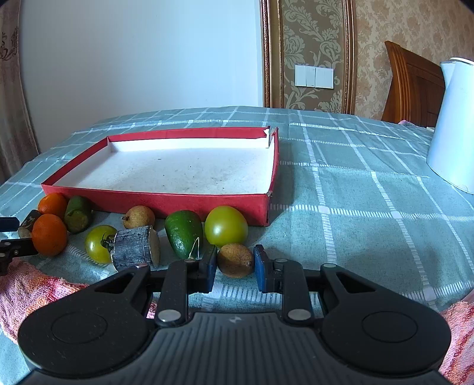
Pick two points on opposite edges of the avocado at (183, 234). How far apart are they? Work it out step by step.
True size ≈ 2.8 cm
Edge pixels: (167, 236), (203, 233)
Size in pixels = √((203 - 167)² + (236 - 233)²) = 36 px
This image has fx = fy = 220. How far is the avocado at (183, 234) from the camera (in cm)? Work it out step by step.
Distance from the camera = focal length × true size / size in pixels = 220 × 2.8 / 36 = 17.1 cm
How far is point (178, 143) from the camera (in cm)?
35.7
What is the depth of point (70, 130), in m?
0.844
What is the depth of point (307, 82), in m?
0.762
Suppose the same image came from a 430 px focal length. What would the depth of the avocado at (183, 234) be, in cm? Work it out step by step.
Distance from the camera = focal length × true size / size in pixels = 430 × 2.8 / 36 = 33.4 cm
